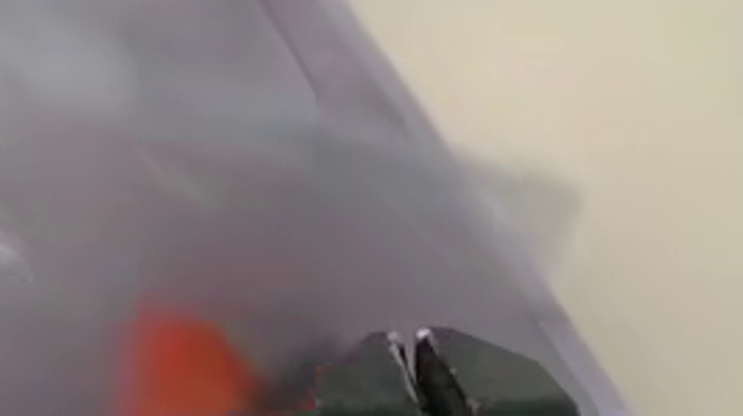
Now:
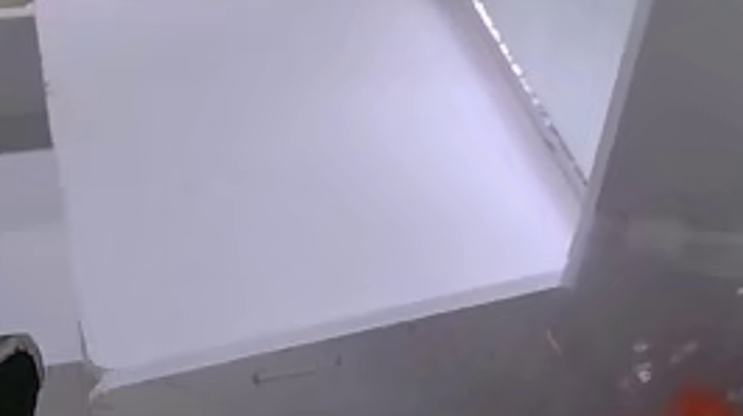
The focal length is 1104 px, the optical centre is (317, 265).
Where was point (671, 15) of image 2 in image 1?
out of view
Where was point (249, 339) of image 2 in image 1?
out of view
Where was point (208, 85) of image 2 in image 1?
out of view
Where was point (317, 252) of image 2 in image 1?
out of view
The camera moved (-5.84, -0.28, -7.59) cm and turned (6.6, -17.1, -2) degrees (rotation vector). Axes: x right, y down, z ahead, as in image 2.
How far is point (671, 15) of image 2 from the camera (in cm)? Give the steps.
In image 1: out of view, so can't triangulate
Estimated depth ≈ 19.2 cm
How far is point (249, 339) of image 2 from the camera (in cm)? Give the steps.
In image 1: out of view, so can't triangulate
Estimated depth ≈ 23.4 cm
